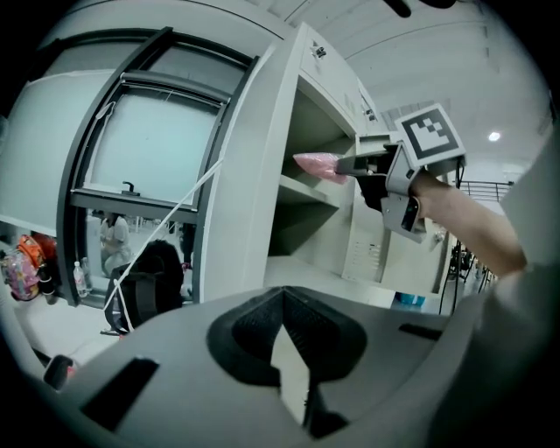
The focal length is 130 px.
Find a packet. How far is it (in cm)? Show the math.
Position in the image: (317, 163)
Edge pixels: (317, 177), (324, 153)
Size in the image = √((324 - 317)² + (177 - 153)²) = 25 px
Real size ≈ 4.8 cm
Distance from the camera = focal length × real size / size in the image = 130 × 4.8 / 25 = 25.0 cm
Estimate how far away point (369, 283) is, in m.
0.273
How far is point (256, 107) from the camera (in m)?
0.235
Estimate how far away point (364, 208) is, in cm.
31.1
